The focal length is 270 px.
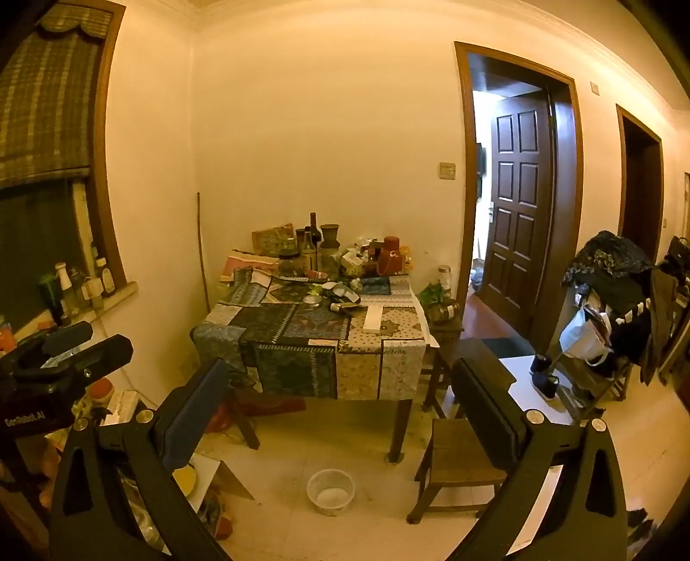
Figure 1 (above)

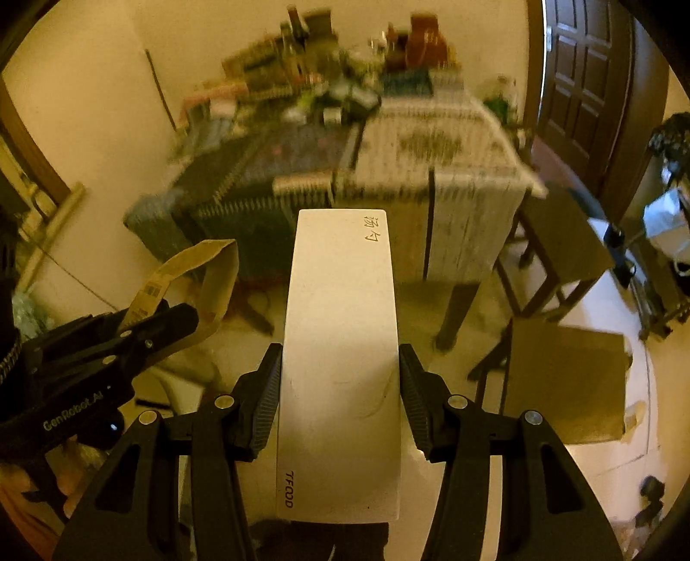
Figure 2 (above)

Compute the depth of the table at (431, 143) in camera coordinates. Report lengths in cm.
roughly 30.4 centimeters

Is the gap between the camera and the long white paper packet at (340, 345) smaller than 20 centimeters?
yes

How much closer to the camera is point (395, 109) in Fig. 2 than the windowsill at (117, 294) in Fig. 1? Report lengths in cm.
35.7 centimeters

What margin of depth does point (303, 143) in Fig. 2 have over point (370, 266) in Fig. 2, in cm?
roughly 26.1 centimeters

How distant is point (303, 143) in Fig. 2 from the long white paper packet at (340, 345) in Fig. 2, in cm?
roughly 38.1 centimeters

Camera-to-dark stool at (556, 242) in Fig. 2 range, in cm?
roughly 45.0 centimeters

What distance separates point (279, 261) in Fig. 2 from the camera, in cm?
roughly 44.7 centimeters

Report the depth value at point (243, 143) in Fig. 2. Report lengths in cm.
roughly 44.9 centimeters

